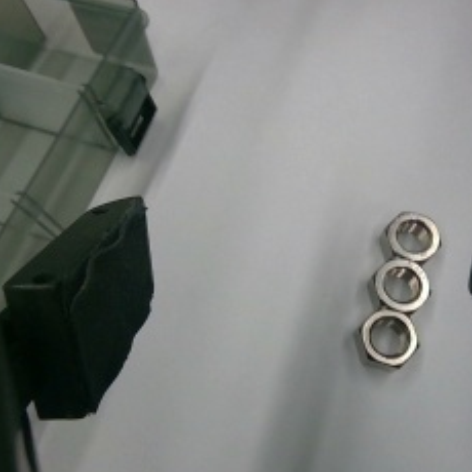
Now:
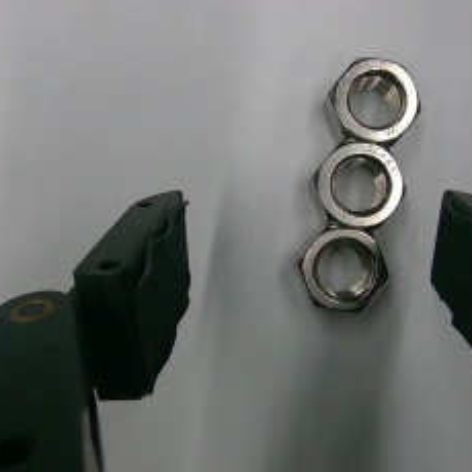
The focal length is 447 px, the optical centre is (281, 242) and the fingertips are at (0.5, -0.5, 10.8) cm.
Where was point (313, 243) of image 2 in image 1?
[370, 317]
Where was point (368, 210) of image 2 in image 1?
[406, 301]
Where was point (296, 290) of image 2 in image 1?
[354, 353]
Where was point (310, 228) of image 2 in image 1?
[367, 311]
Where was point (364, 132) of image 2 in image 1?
[405, 253]
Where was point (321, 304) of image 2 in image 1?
[373, 358]
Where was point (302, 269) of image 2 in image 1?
[361, 334]
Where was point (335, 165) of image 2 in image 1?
[386, 271]
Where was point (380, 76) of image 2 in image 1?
[416, 223]
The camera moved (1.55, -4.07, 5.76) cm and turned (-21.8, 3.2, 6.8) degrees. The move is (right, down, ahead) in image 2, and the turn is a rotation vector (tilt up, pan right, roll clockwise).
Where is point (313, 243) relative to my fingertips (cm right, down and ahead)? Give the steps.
Same point in image 1: (370, 317)
Lens distortion: small
Corrected for the turn = (370, 317) rotated by (21.8, -3.2, -6.8) degrees = (343, 135)
Disparity in y = 135 - 243 = -108 px
Pixels from centre = 135 - 242 = -107 px
Depth = (focal length * move down - pixels from centre * move ahead) / disparity = (447 * (-4.07) - (-107) * 5.76) / (-108) = (-1819.29 - (-616.32)) / (-108) = -1202.97 / (-108) = 11.1 cm
Right of the camera = (x - centre x) * depth / focal length = (313 - 281) * 11.1 / 447 = 0.8 cm
Down from the camera = (y - centre y) * depth / focal length = (243 - 242) * 11.1 / 447 = 0.0 cm
Offset = (right, down, depth) - fingertips = (0.8, 0.0, 11.1) - (0.5, -0.5, 10.8) = (0.3, 0.5, 0.3) cm
Between the fingers? yes
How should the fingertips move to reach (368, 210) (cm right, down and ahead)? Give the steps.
Same point in image 1: (406, 301)
Lens distortion: small
Corrected for the turn = (406, 301) rotated by (21.8, -3.2, -6.8) degrees = (378, 115)
Disparity in y = 115 - 210 = -95 px
Pixels from centre = 115 - 242 = -127 px
Depth = (focal length * move down - pixels from centre * move ahead) / disparity = (447 * (-4.07) - (-127) * 5.76) / (-95) = (-1819.29 - (-731.52)) / (-95) = -1087.77 / (-95) = 11.5 cm
Right of the camera = (x - centre x) * depth / focal length = (368 - 281) * 11.5 / 447 = 2.2 cm
Down from the camera = (y - centre y) * depth / focal length = (210 - 242) * 11.5 / 447 = -0.8 cm
Offset = (right, down, depth) - fingertips = (2.2, -0.8, 11.5) - (0.5, -0.5, 10.8) = (1.7, -0.3, 0.7) cm
Between the fingers? maybe
